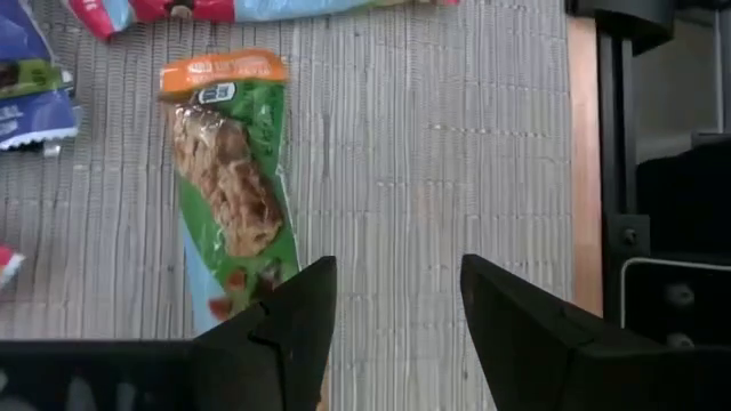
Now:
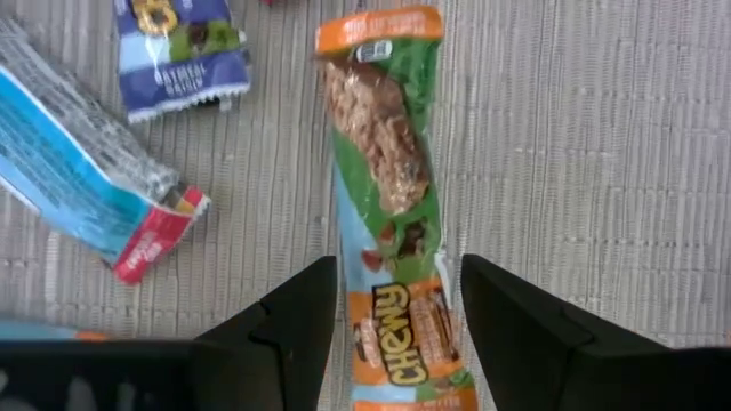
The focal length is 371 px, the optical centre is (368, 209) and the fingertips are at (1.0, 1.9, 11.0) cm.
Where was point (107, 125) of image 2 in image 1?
out of view
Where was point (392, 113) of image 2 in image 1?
[234, 157]
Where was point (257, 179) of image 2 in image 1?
[98, 228]
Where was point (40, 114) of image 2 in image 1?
out of view
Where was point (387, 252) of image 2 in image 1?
[237, 298]
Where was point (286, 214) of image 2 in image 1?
[133, 265]
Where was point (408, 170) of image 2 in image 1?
[257, 213]
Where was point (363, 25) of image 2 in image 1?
[207, 68]
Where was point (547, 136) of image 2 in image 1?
[406, 170]
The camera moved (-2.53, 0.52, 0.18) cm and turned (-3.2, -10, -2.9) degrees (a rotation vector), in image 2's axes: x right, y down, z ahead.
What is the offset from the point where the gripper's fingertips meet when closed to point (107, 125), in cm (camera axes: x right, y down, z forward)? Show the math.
Match in image 1: out of view, so can't triangulate
Estimated depth ≈ 10.8 cm
Right of the camera = (x - centre x) · depth / focal length = (107 - 368) · 10.8 / 371 = -7.6 cm
Down from the camera = (y - centre y) · depth / focal length = (125 - 209) · 10.8 / 371 = -2.4 cm
Offset = (right, down, depth) - fingertips = (-7.6, -2.4, 10.8) - (1.0, 1.9, 11.0) = (-8.6, -4.3, -0.2) cm
Would closing now pinch that exact spot? no
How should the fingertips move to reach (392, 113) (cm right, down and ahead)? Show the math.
Match in image 1: (234, 157)
Lens distortion: small
With the camera's turn undone = (234, 157) rotated by (3.2, 10, 2.9) degrees = (306, 134)
Disparity in x = 306 - 392 = -86 px
Pixels from centre = 306 - 368 = -62 px
Depth = (focal length · move right - pixels from centre · move ahead) / disparity = (371 · (-2.53) - (-62) · 0.18) / (-86) = (-938.63 - (-11.16)) / (-86) = -927.47 / (-86) = 10.8 cm
Right of the camera = (x - centre x) · depth / focal length = (392 - 368) · 10.8 / 371 = 0.7 cm
Down from the camera = (y - centre y) · depth / focal length = (113 - 209) · 10.8 / 371 = -2.8 cm
Offset = (right, down, depth) - fingertips = (0.7, -2.8, 10.8) - (1.0, 1.9, 11.0) = (-0.3, -4.7, -0.2) cm
Would closing now pinch that exact spot? no
